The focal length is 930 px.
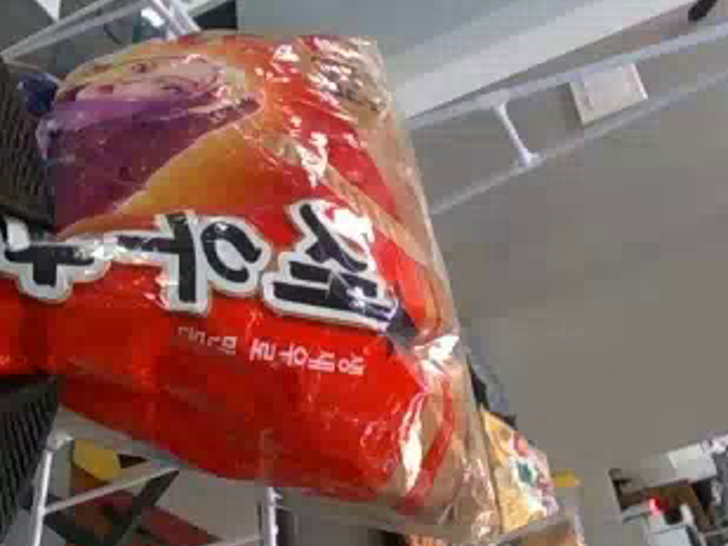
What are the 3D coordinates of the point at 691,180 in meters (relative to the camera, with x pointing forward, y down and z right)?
(1.525, -0.153, 0.538)

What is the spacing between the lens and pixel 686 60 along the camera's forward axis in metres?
1.611

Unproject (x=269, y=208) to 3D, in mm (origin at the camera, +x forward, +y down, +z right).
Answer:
(175, -12, -18)

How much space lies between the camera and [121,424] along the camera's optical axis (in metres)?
0.168

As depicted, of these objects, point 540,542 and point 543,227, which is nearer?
point 540,542

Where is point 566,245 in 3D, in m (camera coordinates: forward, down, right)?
(1.563, -0.045, 0.340)

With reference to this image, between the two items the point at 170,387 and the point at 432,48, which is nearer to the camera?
the point at 170,387

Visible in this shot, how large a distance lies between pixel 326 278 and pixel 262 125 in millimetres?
38

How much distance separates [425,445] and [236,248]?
0.049m

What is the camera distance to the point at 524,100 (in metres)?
1.715

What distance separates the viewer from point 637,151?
1.580 meters

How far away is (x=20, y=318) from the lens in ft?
0.518

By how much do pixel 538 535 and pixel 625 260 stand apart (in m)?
1.413

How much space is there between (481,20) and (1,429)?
0.203 metres

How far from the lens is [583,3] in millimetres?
280

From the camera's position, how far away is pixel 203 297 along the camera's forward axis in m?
0.164

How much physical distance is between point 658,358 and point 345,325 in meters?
1.628

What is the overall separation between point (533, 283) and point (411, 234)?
55.01 inches

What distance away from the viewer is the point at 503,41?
28.9 cm

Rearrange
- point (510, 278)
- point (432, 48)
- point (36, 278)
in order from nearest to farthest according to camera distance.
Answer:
point (36, 278), point (432, 48), point (510, 278)

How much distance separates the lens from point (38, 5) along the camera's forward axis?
220.6 cm

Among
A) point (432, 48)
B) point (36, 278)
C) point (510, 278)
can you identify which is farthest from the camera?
point (510, 278)
